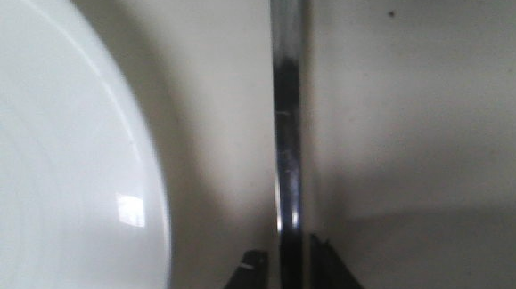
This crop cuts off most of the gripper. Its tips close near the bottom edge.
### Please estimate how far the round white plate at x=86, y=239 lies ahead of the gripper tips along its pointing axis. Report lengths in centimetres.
Close to 1.8 cm.

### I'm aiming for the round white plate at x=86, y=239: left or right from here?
Pretty sure it's left.

